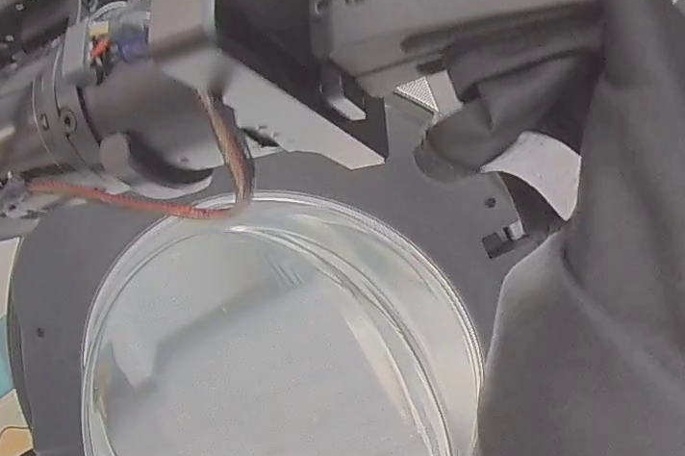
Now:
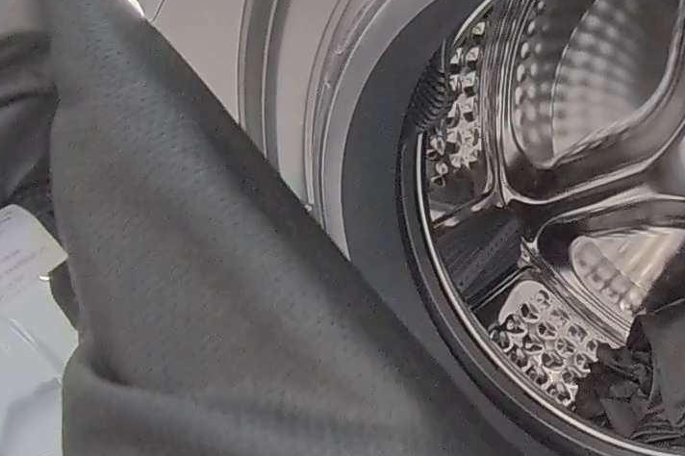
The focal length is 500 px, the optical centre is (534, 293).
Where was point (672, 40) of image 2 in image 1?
out of view
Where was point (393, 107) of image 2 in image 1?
hidden
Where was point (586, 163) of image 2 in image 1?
out of view
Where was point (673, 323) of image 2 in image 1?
out of view
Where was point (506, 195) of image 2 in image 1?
out of view
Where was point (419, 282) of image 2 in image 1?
hidden
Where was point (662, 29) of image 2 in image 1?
out of view
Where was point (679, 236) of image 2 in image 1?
out of view
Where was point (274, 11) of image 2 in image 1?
out of view
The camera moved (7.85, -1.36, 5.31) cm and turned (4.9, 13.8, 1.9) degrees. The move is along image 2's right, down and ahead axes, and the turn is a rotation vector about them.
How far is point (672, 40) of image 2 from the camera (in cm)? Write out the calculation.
Same point in image 1: out of view, so can't triangulate
Estimated depth ≈ 39.9 cm
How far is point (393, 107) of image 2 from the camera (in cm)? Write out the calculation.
Same point in image 1: hidden, so can't triangulate
Estimated depth ≈ 24.8 cm
